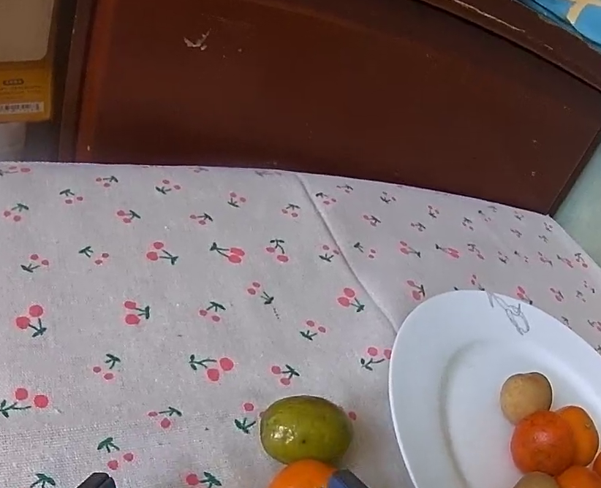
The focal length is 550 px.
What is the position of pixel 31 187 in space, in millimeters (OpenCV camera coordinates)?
(-141, -35, 267)

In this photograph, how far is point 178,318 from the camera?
0.767 ft

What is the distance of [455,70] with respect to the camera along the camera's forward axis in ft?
1.237

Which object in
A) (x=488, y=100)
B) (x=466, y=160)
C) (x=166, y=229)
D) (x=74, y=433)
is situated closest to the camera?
(x=74, y=433)

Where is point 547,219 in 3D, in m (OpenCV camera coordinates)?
(0.239, -0.032, 0.493)

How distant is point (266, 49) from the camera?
333 mm

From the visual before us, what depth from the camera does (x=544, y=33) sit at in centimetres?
35.7

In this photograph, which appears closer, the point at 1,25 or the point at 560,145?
the point at 1,25

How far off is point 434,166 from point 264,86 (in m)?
0.158

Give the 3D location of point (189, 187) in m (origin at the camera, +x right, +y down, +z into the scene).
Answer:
(-0.063, -0.034, 0.312)

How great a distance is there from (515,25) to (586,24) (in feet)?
0.750

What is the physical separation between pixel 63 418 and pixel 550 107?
16.91 inches

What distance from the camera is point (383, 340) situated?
0.865ft

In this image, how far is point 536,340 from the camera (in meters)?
0.307

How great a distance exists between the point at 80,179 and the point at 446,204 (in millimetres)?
267

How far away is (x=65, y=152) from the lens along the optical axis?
34.4cm

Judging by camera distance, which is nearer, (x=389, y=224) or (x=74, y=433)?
(x=74, y=433)

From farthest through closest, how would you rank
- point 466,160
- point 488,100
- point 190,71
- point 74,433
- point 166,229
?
1. point 466,160
2. point 488,100
3. point 190,71
4. point 166,229
5. point 74,433

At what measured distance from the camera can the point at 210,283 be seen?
25.9cm

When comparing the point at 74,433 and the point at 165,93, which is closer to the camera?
the point at 74,433

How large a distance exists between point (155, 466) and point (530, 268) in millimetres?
326

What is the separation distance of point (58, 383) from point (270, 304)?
0.110 metres

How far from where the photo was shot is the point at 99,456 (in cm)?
16.9
